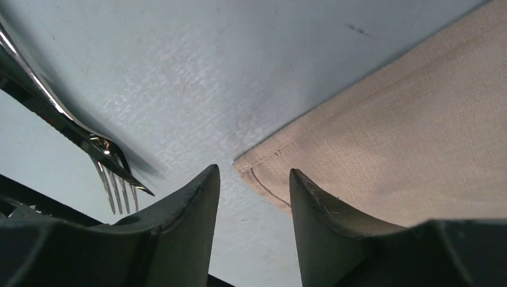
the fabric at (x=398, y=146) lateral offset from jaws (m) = 0.092 to the right
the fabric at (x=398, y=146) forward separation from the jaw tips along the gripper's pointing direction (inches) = 0.8
